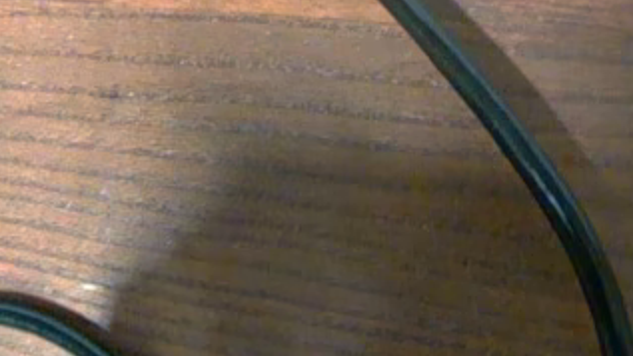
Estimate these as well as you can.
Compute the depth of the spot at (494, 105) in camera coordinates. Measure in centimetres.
10.3 centimetres

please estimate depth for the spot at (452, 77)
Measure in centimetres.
10.6 centimetres

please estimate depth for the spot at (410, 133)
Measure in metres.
0.107 metres

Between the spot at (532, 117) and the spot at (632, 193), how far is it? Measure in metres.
0.019 metres

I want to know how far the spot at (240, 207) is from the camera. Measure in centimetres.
11.2 centimetres

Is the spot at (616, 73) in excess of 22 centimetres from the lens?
no

